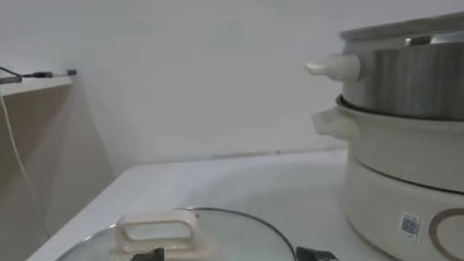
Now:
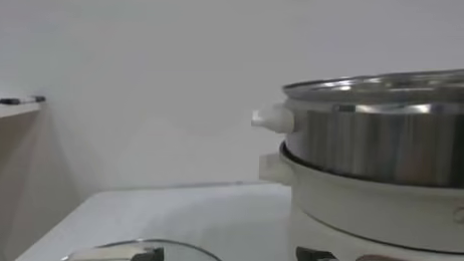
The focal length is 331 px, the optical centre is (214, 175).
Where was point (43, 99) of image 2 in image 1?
[75, 73]
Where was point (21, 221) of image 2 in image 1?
[59, 196]
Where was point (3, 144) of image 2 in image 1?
[38, 119]
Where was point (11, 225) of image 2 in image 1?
[49, 201]
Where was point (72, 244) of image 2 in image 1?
[114, 214]
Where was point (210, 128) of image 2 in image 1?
[247, 94]
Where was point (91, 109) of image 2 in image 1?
[124, 80]
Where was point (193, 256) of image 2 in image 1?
[240, 222]
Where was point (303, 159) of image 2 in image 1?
[367, 106]
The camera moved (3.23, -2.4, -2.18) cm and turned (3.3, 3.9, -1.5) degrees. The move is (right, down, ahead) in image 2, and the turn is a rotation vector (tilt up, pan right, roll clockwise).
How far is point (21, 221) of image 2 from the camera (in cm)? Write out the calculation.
Match in image 1: (59, 196)
Lens distortion: small
With the camera's turn undone = (59, 196) rotated by (-3.3, -3.9, 1.5) degrees = (29, 212)
Shift in y = 212 − 221 = -9 px, too small to triangulate
Depth by eye ≈ 80.8 cm
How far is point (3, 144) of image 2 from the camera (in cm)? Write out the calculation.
Match in image 1: (38, 119)
Lens distortion: small
With the camera's turn undone = (38, 119) rotated by (-3.3, -3.9, 1.5) degrees = (11, 132)
Shift in y = 132 − 144 = -12 px
Pixels from centre = 132 − 175 = -43 px
Depth = (focal length × move down − pixels from centre × move ahead) / shift = (331 × (-2.4) − (-43) × (-2.18)) / (-12) = (-794.4 − 93.74) / (-12) = -888.14 / (-12) = 74.0 cm
